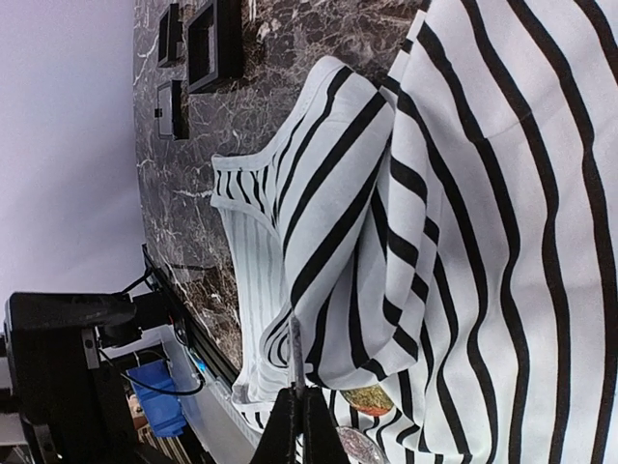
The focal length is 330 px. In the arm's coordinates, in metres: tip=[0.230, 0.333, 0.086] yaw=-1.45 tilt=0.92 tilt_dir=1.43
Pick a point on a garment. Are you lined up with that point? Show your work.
Garment: pixel (338, 193)
Going straight down, the gripper lands at: (395, 347)
Error right in the image ≈ -0.028 m
Error up in the image ≈ 0.057 m
Image right, in the arm's axes = (cos(yaw), sin(yaw)) = (cos(-1.45), sin(-1.45)) = (0.121, -0.993)
Image up, in the arm's axes = (-sin(yaw), cos(yaw)) = (0.993, 0.121)
Move = error right × image right + error up × image up = -0.028 × (0.121, -0.993) + 0.057 × (0.993, 0.121) = (0.053, 0.035) m
Target = tip + move = (0.230, 0.333) + (0.053, 0.035) = (0.283, 0.368) m
Distance to move = √(0.053² + 0.035²) = 0.064 m
Lined up (within 0.02 m)? 0.064 ≥ 0.02, so no
